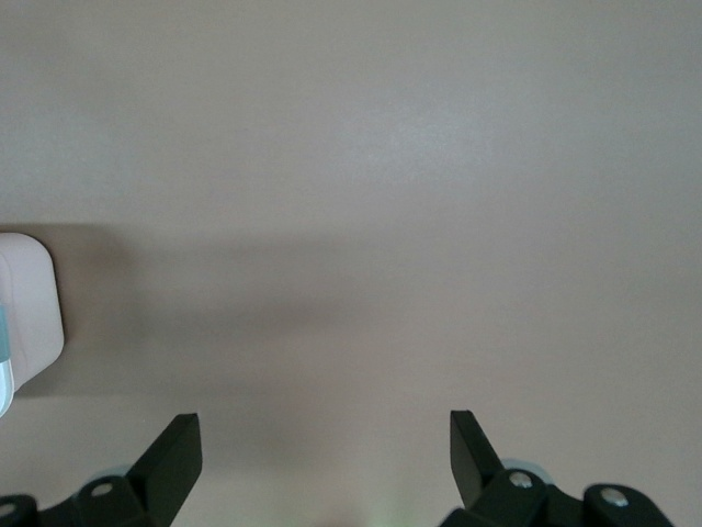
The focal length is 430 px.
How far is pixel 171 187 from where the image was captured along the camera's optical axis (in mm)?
577

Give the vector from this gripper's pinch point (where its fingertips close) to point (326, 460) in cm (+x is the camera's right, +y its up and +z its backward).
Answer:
(-3.2, -24.4, -49.3)

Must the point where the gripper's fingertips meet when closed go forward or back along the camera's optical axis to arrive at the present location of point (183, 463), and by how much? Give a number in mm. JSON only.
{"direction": "back", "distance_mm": 30}

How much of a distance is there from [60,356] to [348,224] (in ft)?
1.537

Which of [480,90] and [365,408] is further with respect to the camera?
[365,408]

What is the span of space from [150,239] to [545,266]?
557 mm

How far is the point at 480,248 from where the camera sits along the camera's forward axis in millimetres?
593

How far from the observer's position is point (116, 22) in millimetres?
537

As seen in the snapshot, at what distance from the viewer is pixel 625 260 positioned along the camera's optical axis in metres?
0.596

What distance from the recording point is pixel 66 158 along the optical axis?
1.866 feet

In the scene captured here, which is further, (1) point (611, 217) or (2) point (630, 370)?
(2) point (630, 370)

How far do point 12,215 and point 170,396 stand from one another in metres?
0.336

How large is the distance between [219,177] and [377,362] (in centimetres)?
34.5

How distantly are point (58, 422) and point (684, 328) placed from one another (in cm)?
94.8

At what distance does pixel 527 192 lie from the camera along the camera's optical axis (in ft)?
1.898

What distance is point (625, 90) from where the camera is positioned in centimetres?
55.2

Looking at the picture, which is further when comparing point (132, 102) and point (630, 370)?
point (630, 370)

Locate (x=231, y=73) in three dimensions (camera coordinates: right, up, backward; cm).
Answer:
(-15.8, 25.0, -54.9)

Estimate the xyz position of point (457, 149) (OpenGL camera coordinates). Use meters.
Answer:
(0.140, 0.154, -0.568)

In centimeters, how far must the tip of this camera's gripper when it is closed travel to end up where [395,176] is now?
45.3

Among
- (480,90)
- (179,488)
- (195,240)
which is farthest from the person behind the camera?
(195,240)

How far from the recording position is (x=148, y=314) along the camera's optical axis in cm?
61.2

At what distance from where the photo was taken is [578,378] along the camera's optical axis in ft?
2.066

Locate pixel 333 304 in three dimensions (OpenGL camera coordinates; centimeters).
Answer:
(-2.8, -5.6, -60.9)

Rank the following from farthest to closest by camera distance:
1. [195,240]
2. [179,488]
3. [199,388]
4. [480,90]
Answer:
[199,388] → [195,240] → [480,90] → [179,488]

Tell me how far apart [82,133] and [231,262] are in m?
0.260

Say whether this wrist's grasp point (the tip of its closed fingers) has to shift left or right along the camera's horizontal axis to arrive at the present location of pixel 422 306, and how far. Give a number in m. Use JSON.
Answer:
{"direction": "right", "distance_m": 0.110}
